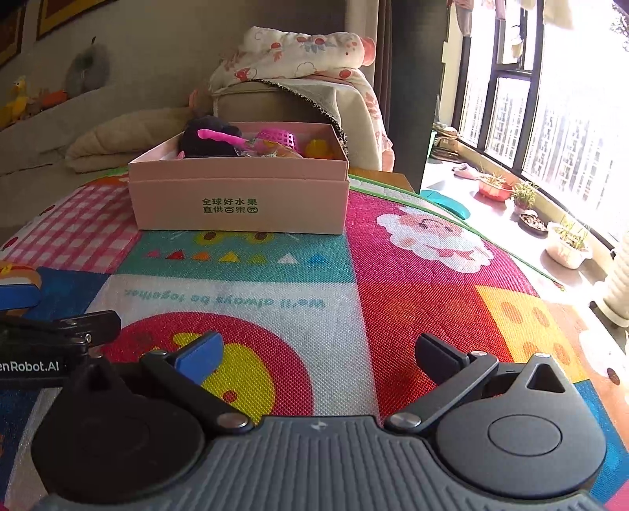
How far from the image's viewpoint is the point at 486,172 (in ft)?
8.008

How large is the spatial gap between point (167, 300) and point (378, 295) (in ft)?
0.467

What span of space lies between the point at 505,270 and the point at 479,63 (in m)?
3.475

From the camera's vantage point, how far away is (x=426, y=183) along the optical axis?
211.8 cm

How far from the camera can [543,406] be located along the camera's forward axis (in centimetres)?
5.0

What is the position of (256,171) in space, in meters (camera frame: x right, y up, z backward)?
(-0.049, 0.074, -0.221)

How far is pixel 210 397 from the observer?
0.210 feet

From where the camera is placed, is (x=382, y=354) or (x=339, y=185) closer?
(x=382, y=354)

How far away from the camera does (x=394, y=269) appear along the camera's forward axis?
0.723ft

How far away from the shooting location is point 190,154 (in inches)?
11.28

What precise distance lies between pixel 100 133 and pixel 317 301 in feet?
2.657

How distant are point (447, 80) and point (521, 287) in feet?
12.068

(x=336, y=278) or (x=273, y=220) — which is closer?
(x=336, y=278)

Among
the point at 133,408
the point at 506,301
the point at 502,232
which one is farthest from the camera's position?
the point at 502,232

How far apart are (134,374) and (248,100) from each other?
44.9 cm

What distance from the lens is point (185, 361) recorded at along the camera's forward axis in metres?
0.094

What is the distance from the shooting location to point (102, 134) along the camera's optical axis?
0.576 metres

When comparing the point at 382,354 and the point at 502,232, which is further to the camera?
the point at 502,232

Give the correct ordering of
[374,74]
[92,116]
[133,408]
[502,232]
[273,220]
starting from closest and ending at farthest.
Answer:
[133,408]
[273,220]
[374,74]
[92,116]
[502,232]

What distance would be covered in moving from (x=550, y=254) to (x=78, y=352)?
1944mm

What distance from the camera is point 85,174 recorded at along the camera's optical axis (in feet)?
2.004

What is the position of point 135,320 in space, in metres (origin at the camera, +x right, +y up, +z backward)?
(-0.117, -0.036, -0.158)

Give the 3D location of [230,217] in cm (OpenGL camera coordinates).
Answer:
(-7.6, 4.1, -24.3)
